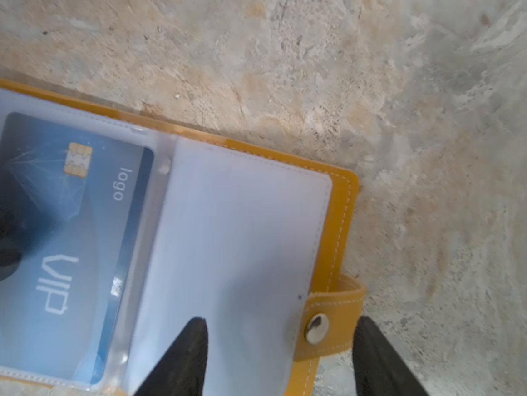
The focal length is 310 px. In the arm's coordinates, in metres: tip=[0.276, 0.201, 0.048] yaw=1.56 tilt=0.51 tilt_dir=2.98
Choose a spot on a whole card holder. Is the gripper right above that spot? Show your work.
Whole card holder: pixel (237, 227)
Going straight down, the gripper lands at: (264, 299)
Error right in the picture ≈ -0.011 m
Error up in the picture ≈ 0.027 m
Picture right, in the arm's axes = (cos(yaw), sin(yaw)) = (cos(1.56), sin(1.56)) = (0.011, 1.000)
Picture up, in the arm's axes = (-sin(yaw), cos(yaw)) = (-1.000, 0.011)
Move = error right × picture right + error up × picture up = -0.011 × (0.011, 1.000) + 0.027 × (-1.000, 0.011) = (-0.027, -0.011) m
Target = tip + move = (0.276, 0.201) + (-0.027, -0.011) = (0.249, 0.190) m
Distance to move = √((-0.027)² + (-0.011)²) = 0.029 m
Lined up (within 0.02 m)? 0.029 ≥ 0.02, so no
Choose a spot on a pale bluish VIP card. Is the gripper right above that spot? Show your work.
Pale bluish VIP card: pixel (70, 176)
Going straight down, the gripper lands at: (264, 299)
Error right in the picture ≈ -0.073 m
Error up in the picture ≈ 0.046 m
Picture right, in the arm's axes = (cos(yaw), sin(yaw)) = (cos(1.56), sin(1.56)) = (0.011, 1.000)
Picture up, in the arm's axes = (-sin(yaw), cos(yaw)) = (-1.000, 0.011)
Move = error right × picture right + error up × picture up = -0.073 × (0.011, 1.000) + 0.046 × (-1.000, 0.011) = (-0.047, -0.072) m
Target = tip + move = (0.276, 0.201) + (-0.047, -0.072) = (0.229, 0.129) m
Distance to move = √((-0.047)² + (-0.072)²) = 0.086 m
Lined up (within 0.02 m)? 0.086 ≥ 0.02, so no
